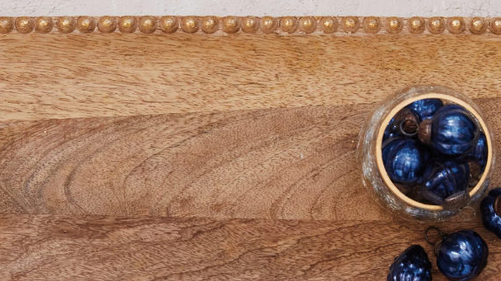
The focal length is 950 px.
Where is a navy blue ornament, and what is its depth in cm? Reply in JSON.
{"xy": [409, 278], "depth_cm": 55.5}
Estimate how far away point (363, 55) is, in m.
0.575
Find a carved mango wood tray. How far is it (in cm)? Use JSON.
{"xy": [234, 183], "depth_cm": 57.4}
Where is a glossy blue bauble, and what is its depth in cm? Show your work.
Pixel: (462, 256)
Endpoints: (441, 271), (484, 239)
Apparent span = √((484 - 441)² + (271 - 239)²) = 54 px
Actual span ≈ 3.1 cm
Distance from the camera = focal length × actual span / apparent span = 950 × 3.1 / 54 = 54.5 cm
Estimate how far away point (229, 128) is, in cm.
57.4
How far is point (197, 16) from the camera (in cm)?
58.0
